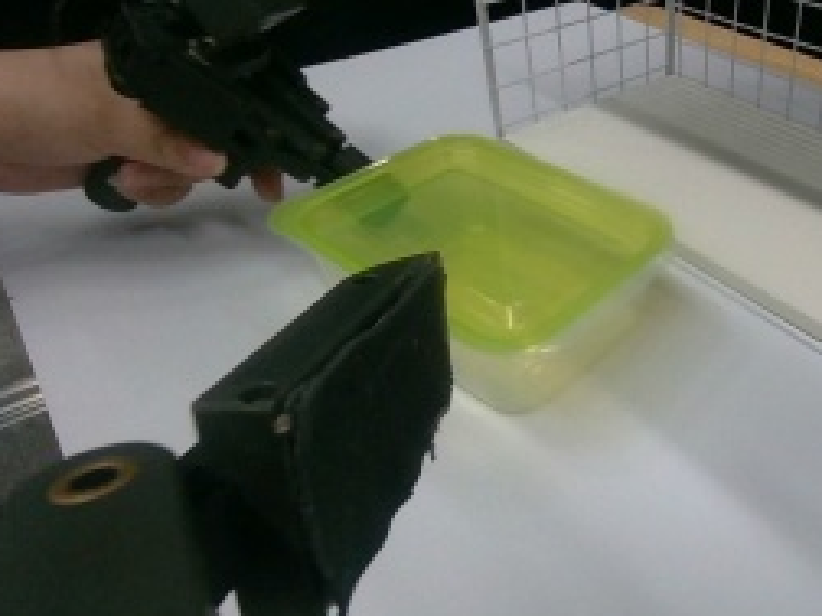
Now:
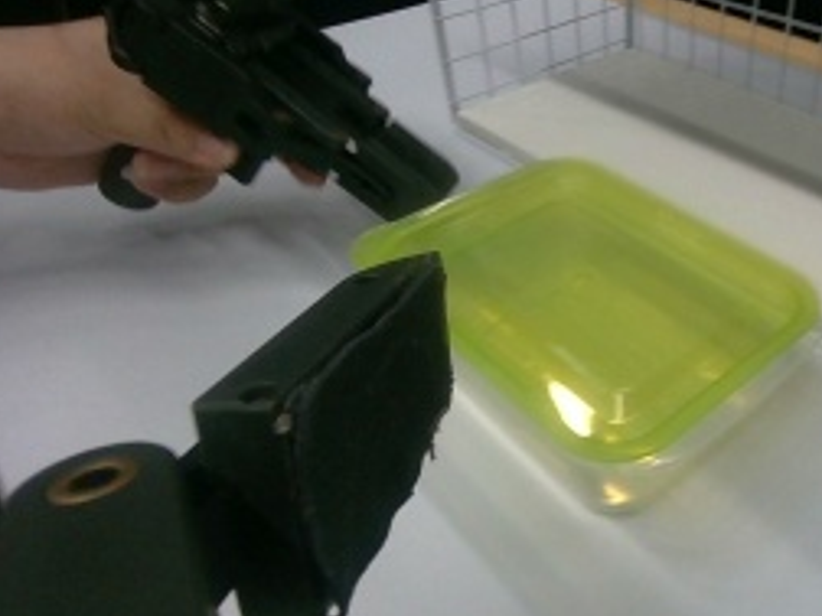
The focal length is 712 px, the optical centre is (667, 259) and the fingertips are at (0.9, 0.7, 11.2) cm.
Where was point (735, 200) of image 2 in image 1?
[776, 230]
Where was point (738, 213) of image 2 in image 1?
[779, 243]
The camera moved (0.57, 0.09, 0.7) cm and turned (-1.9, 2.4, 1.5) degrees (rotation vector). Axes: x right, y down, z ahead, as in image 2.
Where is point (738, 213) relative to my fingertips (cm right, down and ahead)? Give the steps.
Match in image 1: (779, 243)
Lens distortion: small
Corrected for the turn = (779, 243) rotated by (1.9, -2.4, -1.5) degrees = (748, 217)
Parallax in x = 748 - 738 = 10 px
Pixels from centre = 748 - 667 = 81 px
Depth = (focal length × move right - pixels from centre × move ahead) / parallax = (712 × 0.57 - 81 × 0.7) / 10 = (405.84 - 56.7) / 10 = 349.14 / 10 = 34.9 cm
Right of the camera = (x - centre x) × depth / focal length = (738 - 667) × 34.9 / 712 = 3.5 cm
Down from the camera = (y - centre y) × depth / focal length = (213 - 259) × 34.9 / 712 = -2.3 cm
Offset = (right, down, depth) - fingertips = (3.5, -2.3, 34.9) - (0.9, 0.7, 11.2) = (2.6, -3.0, 23.7) cm
Is that point where the fingertips would close? no
